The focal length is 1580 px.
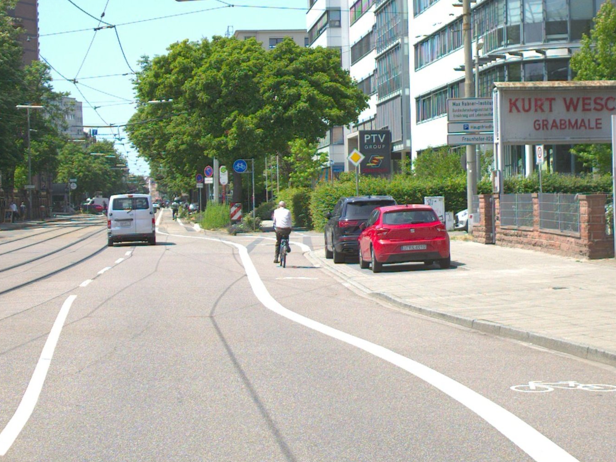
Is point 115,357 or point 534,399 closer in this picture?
point 534,399

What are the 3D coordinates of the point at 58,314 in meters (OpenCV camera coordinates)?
(-3.22, 1.08, 20.40)

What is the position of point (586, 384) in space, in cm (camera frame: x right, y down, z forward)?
(226, 124, 1284)

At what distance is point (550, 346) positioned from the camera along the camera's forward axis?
16557 mm

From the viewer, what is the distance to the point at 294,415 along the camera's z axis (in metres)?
11.0

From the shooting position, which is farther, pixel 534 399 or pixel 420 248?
pixel 420 248

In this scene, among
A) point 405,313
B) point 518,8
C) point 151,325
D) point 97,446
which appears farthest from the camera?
point 518,8

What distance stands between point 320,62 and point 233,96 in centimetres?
485

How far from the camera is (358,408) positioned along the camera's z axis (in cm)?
1124

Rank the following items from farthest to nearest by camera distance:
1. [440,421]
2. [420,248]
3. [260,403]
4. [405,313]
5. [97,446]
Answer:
[420,248] → [405,313] → [260,403] → [440,421] → [97,446]

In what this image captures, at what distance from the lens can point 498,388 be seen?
12615 mm

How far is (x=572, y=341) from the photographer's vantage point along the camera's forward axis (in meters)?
16.4

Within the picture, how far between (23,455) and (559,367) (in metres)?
6.34

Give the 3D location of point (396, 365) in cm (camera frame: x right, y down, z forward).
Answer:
(80, 121, 1429)

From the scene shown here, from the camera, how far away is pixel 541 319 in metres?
18.4

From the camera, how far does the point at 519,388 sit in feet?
41.0

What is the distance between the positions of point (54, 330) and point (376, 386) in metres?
6.48

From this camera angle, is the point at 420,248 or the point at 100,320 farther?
the point at 420,248

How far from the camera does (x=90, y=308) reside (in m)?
21.4

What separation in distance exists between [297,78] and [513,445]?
62026 mm

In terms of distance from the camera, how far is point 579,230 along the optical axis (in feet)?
114

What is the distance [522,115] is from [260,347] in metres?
31.2

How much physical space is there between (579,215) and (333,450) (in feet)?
85.3
